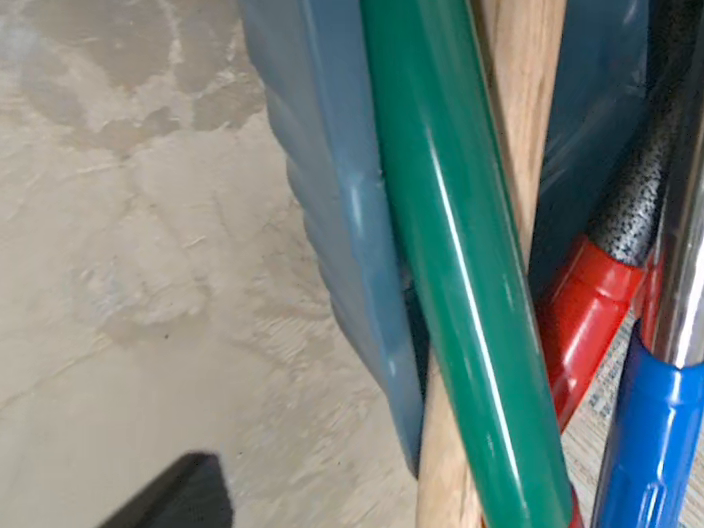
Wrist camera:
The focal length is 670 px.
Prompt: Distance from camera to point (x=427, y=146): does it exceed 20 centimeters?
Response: no

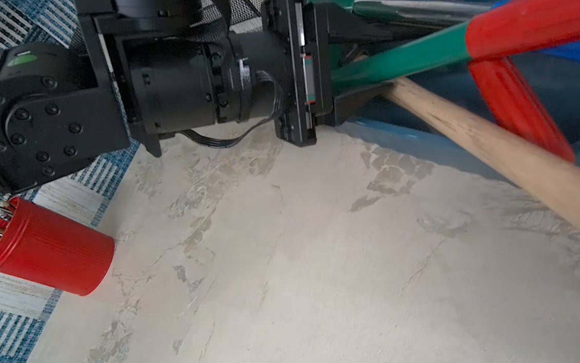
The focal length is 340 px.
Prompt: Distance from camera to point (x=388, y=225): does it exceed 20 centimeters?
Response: yes

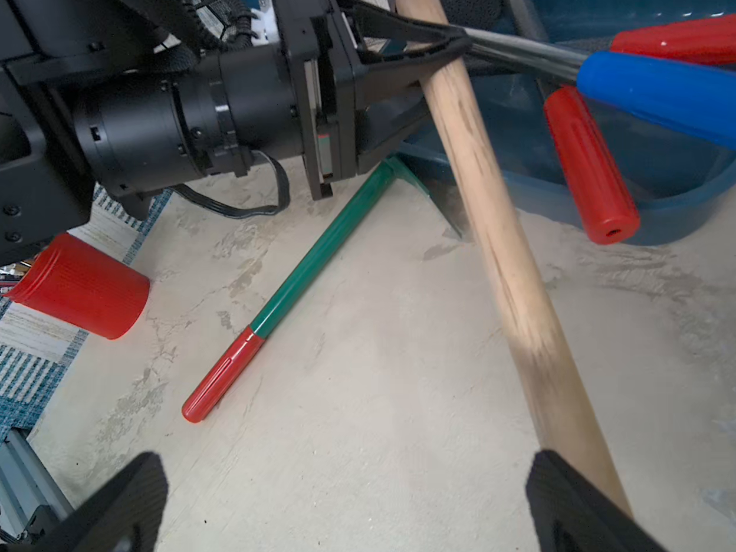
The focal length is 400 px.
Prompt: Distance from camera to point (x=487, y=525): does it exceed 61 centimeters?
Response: no

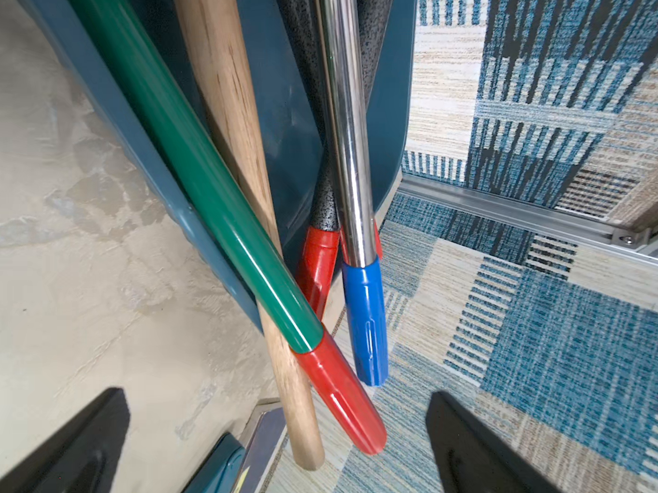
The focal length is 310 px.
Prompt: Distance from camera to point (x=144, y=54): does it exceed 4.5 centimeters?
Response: yes

